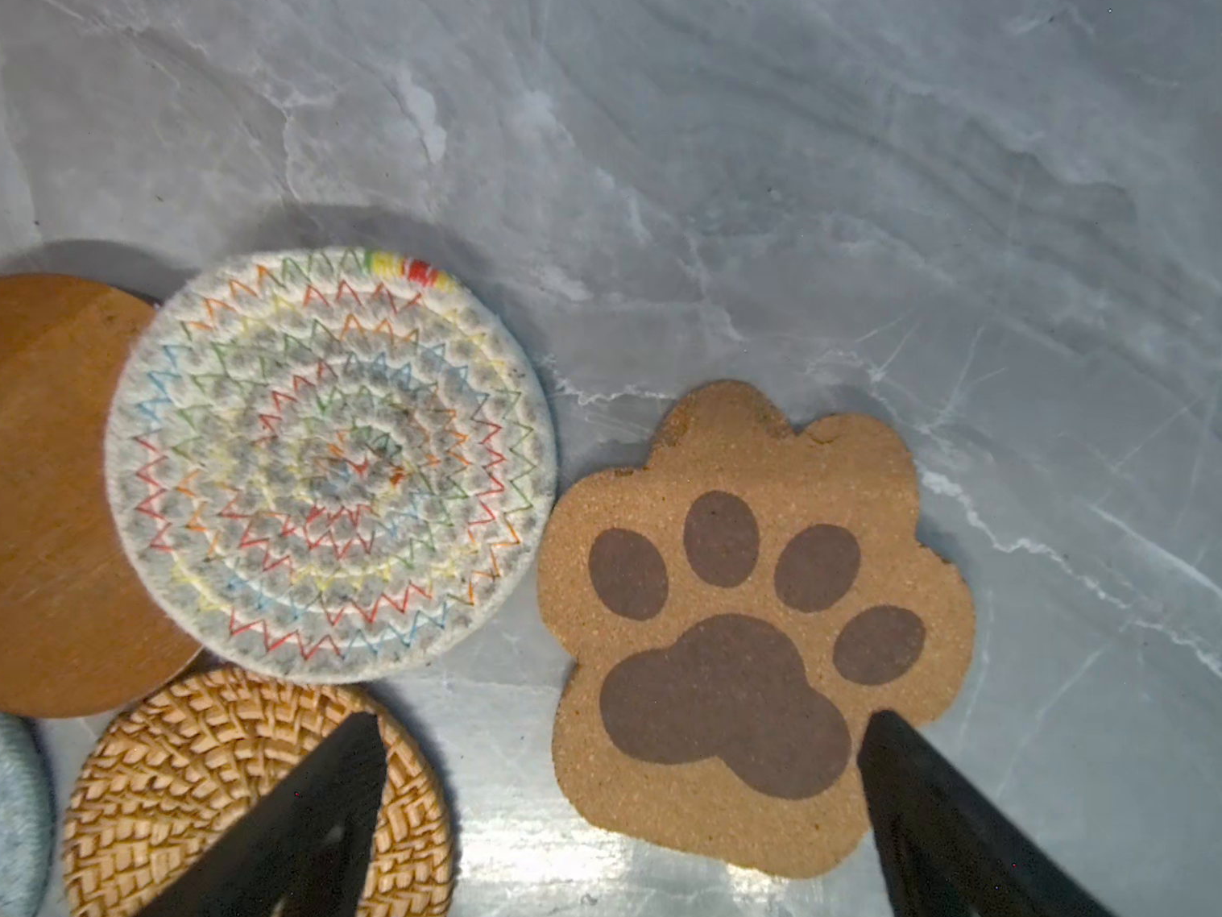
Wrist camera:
1. How wide is the paw-print coaster at (753, 608) from the gripper's point of view?
117 millimeters.
2. the pale woven round at (334, 454) how wide
108 millimeters.
